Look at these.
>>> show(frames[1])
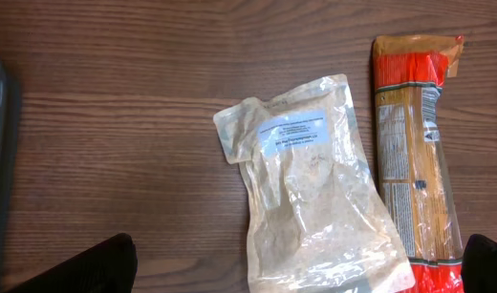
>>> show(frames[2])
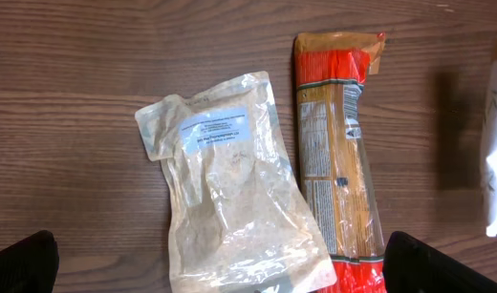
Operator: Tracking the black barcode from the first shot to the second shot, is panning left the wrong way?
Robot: no
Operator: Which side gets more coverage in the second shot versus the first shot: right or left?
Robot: right
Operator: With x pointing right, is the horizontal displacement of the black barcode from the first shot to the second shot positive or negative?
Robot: negative
